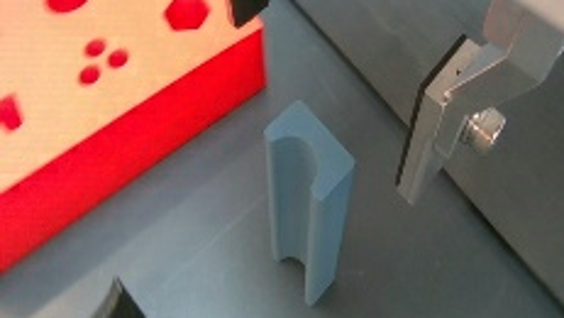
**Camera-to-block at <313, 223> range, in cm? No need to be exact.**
~18 centimeters

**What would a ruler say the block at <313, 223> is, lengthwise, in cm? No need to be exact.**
~10 centimeters

